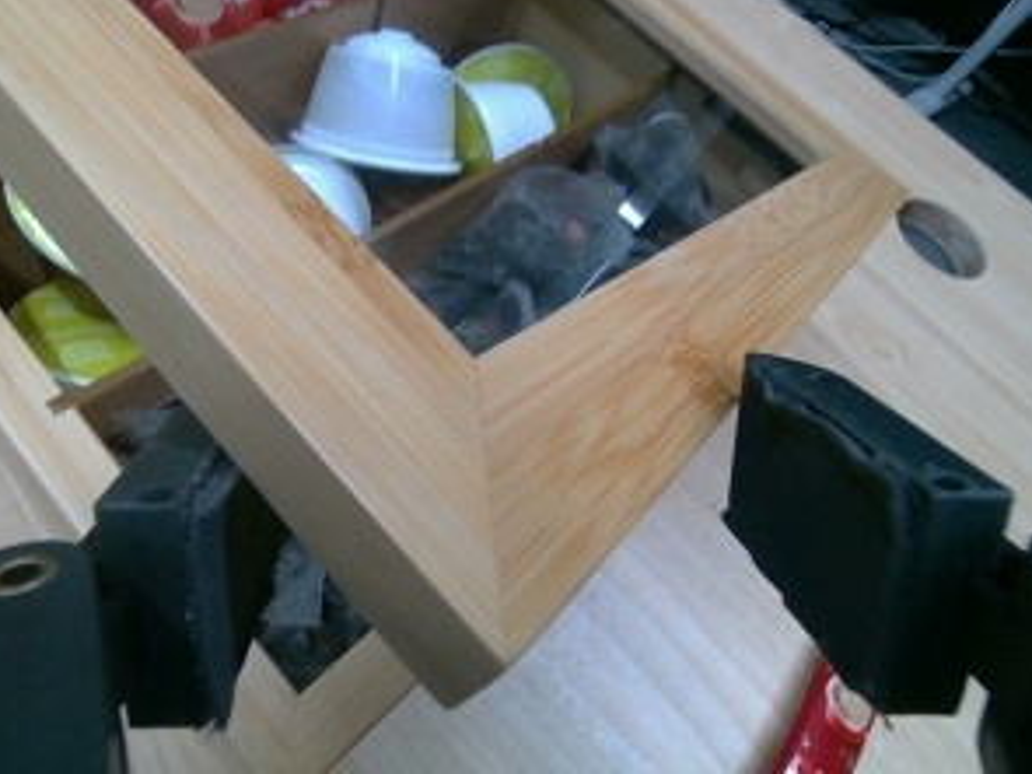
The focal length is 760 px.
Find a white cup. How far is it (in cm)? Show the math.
Position in the image: (383, 110)
Endpoints: (315, 85), (452, 112)
Apparent span = √((452 − 315)² + (112 − 85)²) = 140 px
Physical span ≈ 4.0 cm
Distance from the camera = focal length × physical span ÷ apparent span = 760 × 4.0 ÷ 140 = 21.7 cm
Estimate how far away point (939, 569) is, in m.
0.067
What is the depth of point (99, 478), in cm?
13.3
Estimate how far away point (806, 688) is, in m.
0.229
